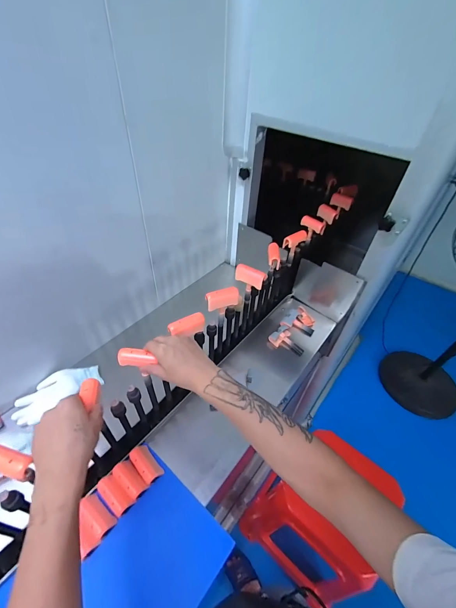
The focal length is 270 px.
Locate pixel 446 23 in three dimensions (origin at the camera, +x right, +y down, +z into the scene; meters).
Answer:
(0.368, -0.474, 0.464)

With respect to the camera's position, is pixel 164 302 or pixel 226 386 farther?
pixel 164 302

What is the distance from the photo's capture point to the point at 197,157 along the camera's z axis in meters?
0.872

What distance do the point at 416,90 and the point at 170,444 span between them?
3.316 ft

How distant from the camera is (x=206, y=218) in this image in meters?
1.003

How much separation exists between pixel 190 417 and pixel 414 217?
78.4cm

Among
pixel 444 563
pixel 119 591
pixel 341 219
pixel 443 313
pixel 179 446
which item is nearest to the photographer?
pixel 444 563

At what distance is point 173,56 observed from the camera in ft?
2.334

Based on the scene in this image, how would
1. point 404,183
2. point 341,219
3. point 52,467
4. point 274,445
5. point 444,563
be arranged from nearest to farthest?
1. point 444,563
2. point 52,467
3. point 274,445
4. point 404,183
5. point 341,219

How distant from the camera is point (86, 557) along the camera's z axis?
0.482 metres

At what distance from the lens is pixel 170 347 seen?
0.455 meters

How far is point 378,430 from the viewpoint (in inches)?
79.85

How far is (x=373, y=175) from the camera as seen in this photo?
3.171 feet

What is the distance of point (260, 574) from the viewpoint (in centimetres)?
109.1

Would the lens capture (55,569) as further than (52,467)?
No

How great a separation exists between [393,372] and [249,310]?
1.345 m

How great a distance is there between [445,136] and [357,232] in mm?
673

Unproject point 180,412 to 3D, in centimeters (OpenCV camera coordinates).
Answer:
(-13.8, 31.4, 79.9)

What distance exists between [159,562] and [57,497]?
0.349 metres

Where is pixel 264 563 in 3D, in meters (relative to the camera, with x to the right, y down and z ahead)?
(0.144, 1.022, 1.103)

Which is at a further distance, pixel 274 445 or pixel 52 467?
pixel 274 445

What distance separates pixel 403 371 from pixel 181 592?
1656 millimetres

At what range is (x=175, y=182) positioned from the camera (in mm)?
924
